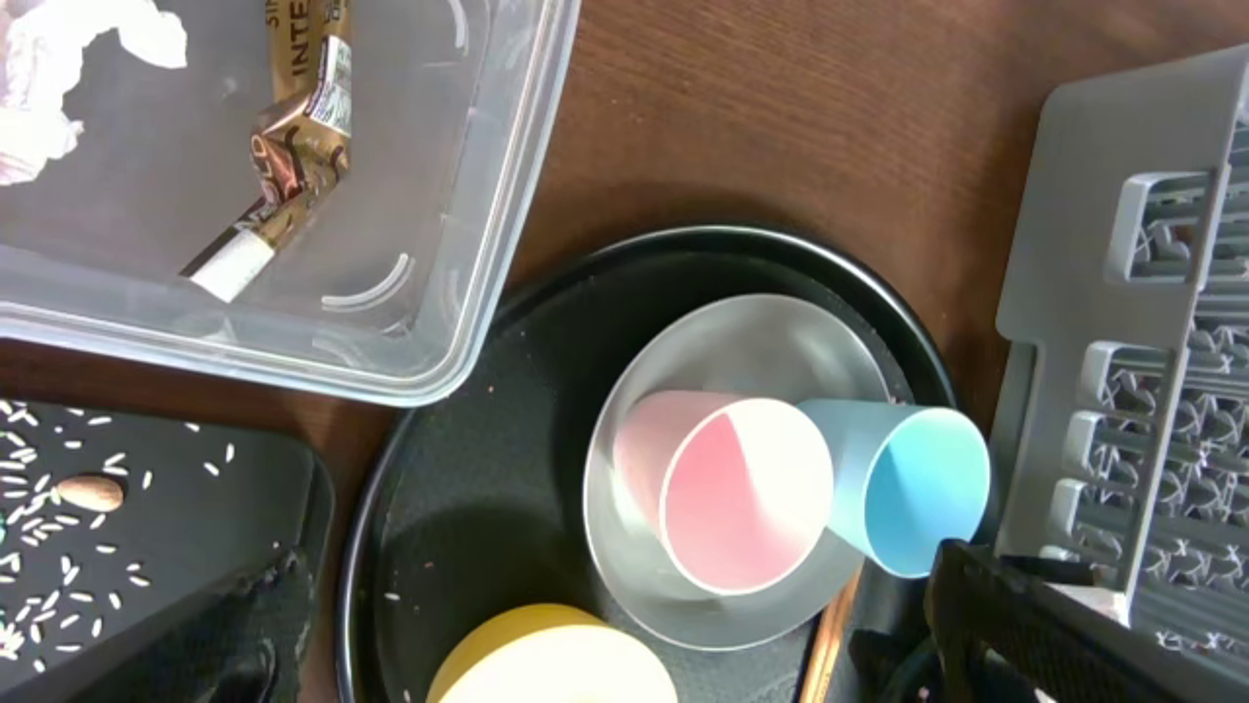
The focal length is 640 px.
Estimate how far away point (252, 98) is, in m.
0.243
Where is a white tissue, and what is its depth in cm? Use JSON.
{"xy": [45, 67], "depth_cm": 19.0}
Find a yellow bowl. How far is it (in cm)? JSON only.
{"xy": [543, 655], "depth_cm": 26.4}
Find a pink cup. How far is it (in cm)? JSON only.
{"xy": [748, 514], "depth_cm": 25.8}
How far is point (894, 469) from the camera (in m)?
0.322
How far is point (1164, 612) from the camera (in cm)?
47.8
